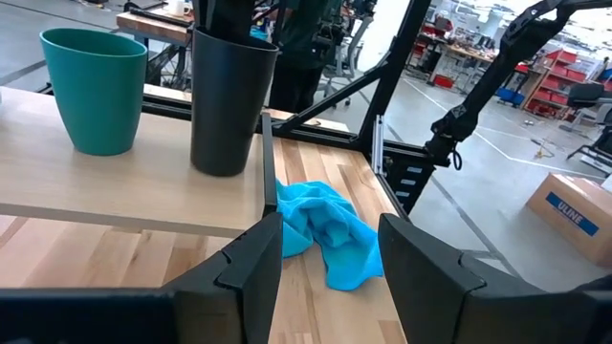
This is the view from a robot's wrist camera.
What is the distance that the fingertips are from the shelf board at (134,196) (centimeters)?
Answer: 22.3 centimetres
